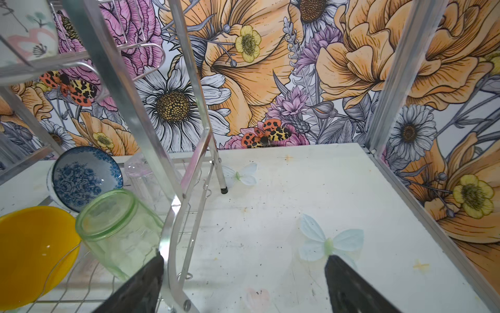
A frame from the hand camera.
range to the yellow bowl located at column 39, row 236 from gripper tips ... 33.0 centimeters
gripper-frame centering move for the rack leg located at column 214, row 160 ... Left 5.7 centimeters / down 6.0 centimeters
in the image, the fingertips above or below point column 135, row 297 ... Above
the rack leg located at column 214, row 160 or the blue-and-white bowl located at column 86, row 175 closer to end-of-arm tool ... The rack leg
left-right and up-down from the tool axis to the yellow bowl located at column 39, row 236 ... Left 28.9 centimeters / down 10.6 centimeters
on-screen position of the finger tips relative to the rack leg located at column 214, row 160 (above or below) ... Below
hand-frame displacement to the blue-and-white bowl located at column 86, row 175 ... Left 31.0 centimeters / down 8.3 centimeters / forward 24.2 centimeters
